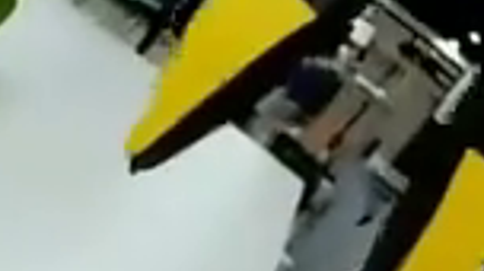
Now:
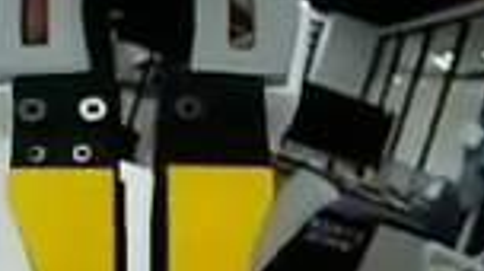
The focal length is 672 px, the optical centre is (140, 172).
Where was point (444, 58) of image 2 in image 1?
out of view
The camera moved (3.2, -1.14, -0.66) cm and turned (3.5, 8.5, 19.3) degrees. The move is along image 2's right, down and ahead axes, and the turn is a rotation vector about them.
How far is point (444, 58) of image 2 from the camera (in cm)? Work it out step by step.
In image 1: out of view, so can't triangulate
Estimated depth ≈ 450.6 cm
